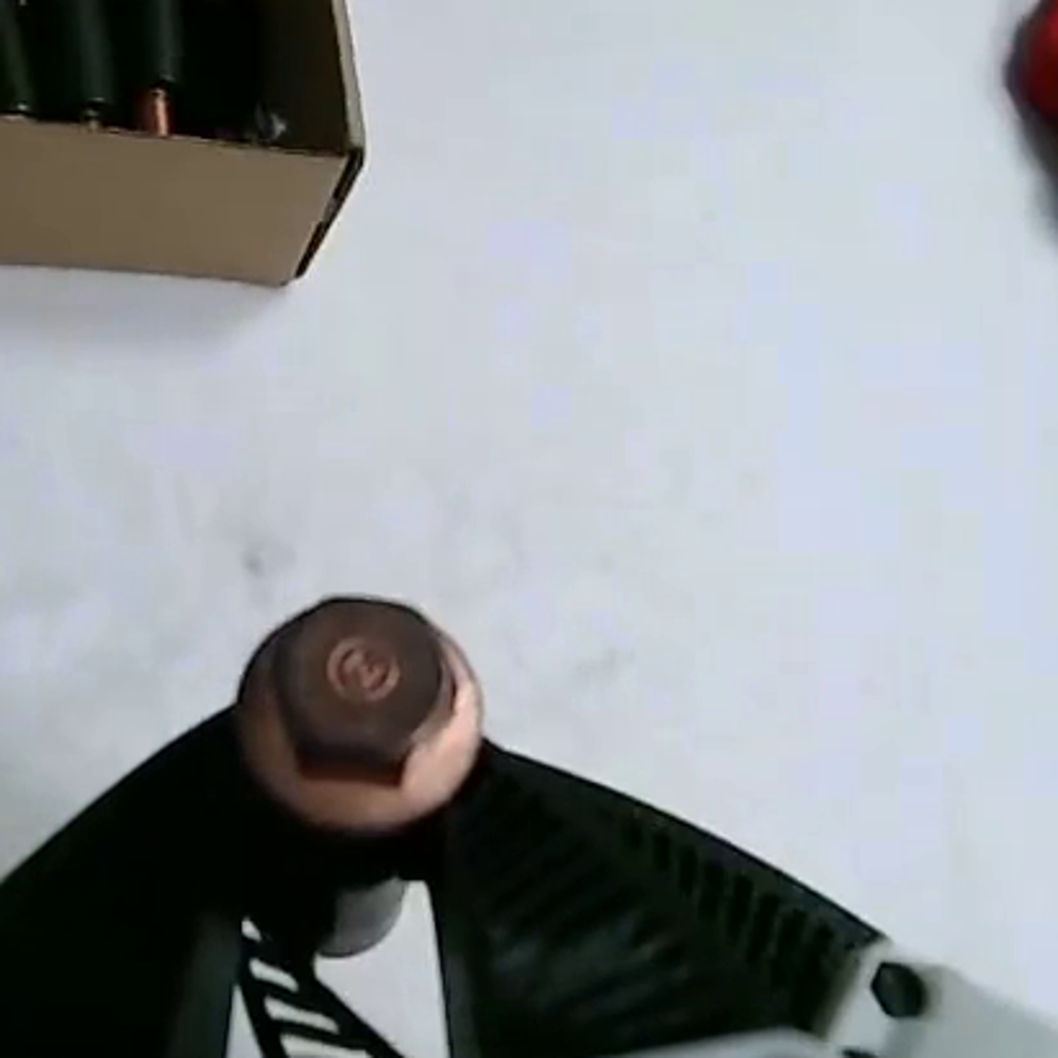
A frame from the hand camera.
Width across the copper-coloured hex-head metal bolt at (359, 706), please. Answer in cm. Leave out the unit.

2.3

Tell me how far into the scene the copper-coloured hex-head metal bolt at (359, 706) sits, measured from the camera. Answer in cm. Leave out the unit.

11.1

